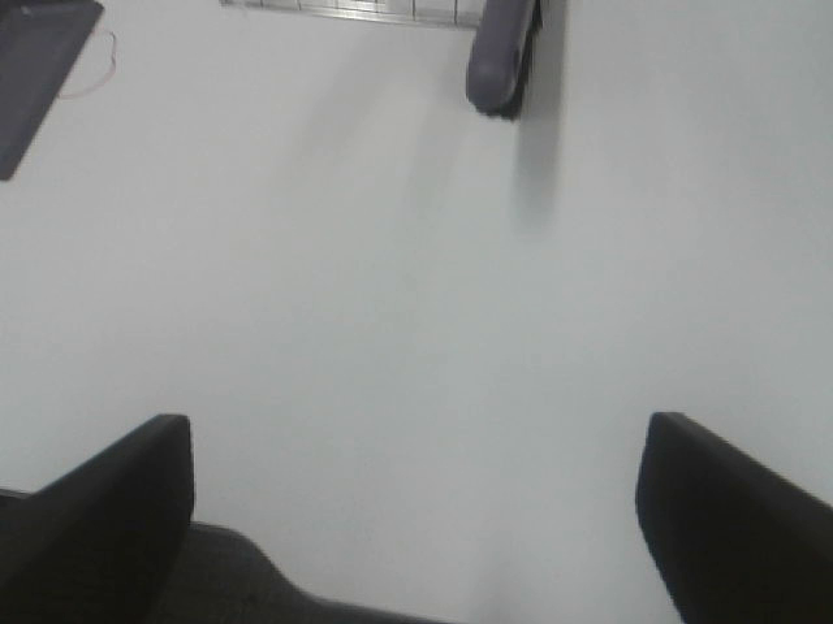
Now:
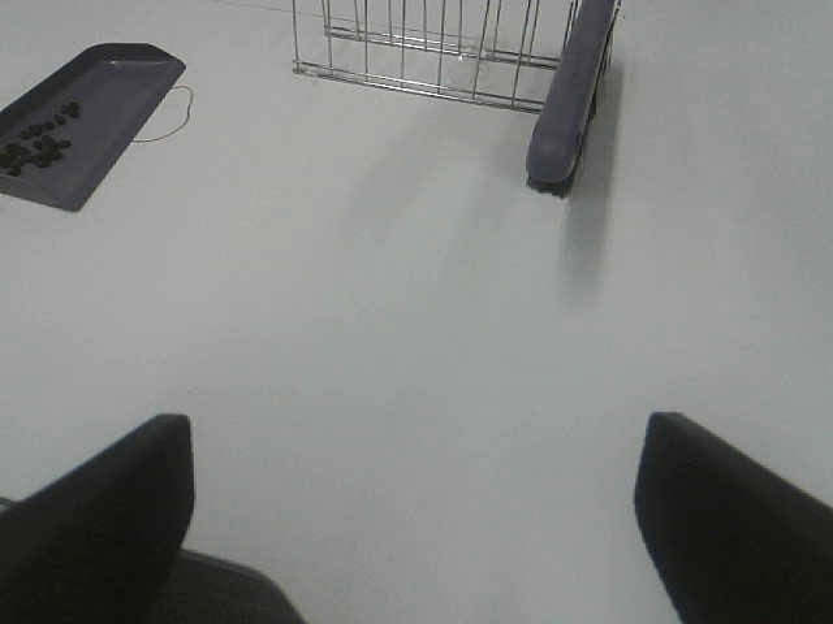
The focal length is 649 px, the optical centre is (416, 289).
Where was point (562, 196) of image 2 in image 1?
[512, 119]
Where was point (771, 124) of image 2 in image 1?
[721, 22]
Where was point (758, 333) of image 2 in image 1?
[710, 244]
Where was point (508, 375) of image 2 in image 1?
[467, 310]
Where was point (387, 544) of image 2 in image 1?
[359, 487]
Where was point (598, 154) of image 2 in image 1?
[546, 70]
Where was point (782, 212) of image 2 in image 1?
[733, 116]
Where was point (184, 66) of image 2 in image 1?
[102, 9]
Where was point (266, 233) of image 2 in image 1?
[209, 186]
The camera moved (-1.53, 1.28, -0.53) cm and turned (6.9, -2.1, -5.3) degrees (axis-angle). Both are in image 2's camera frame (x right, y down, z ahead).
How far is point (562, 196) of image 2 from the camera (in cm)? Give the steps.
Same point in image 1: (512, 119)
Lens distortion: small
Corrected for the turn = (512, 119) rotated by (-6.9, 2.1, 5.3) degrees = (545, 210)
Disparity in x = 545 - 562 = -17 px
Pixels from centre = 545 - 416 = 129 px
Depth = (focal length * move right - pixels from centre * move ahead) / disparity = (649 * (-1.53) - 129 * (-0.53)) / (-17) = (-992.97 - (-68.37)) / (-17) = -924.6 / (-17) = 54.4 cm
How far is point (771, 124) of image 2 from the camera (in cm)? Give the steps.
Same point in image 1: (721, 22)
Lens distortion: small
Corrected for the turn = (721, 22) rotated by (-6.9, 2.1, 5.3) degrees = (758, 135)
Disparity in x = 758 - 771 = -13 px
Pixels from centre = 758 - 416 = 342 px
Depth = (focal length * move right - pixels from centre * move ahead) / disparity = (649 * (-1.53) - 342 * (-0.53)) / (-13) = (-992.97 - (-181.26)) / (-13) = -811.71 / (-13) = 62.4 cm
